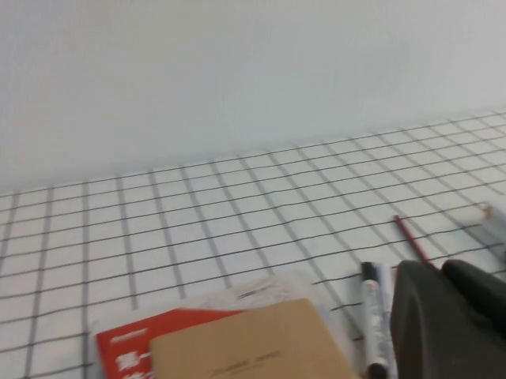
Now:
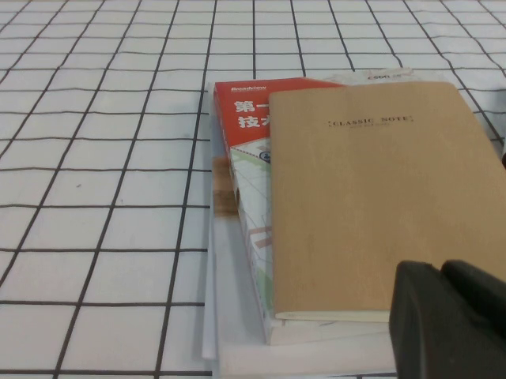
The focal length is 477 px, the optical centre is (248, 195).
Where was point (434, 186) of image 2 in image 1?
out of view
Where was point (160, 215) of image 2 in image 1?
out of view
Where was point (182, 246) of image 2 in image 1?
out of view
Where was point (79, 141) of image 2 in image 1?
out of view
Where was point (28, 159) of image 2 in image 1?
out of view
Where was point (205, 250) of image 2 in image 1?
out of view
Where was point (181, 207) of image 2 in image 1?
out of view
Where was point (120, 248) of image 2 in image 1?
out of view
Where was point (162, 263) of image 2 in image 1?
out of view
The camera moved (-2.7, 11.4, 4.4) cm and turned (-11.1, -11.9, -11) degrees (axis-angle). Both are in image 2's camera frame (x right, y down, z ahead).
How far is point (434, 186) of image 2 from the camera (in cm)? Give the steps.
Match in image 1: out of view, so can't triangulate
Depth by eye ≈ 27.8 cm
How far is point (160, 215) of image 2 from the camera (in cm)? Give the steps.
Match in image 1: out of view, so can't triangulate
Depth by eye ≈ 31.3 cm
